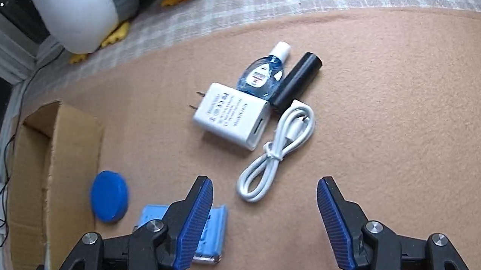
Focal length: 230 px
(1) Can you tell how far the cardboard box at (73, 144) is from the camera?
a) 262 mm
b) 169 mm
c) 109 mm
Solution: b)
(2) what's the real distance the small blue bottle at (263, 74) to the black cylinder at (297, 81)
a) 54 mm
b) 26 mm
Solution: b)
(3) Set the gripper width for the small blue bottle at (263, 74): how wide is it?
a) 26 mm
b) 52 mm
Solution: a)
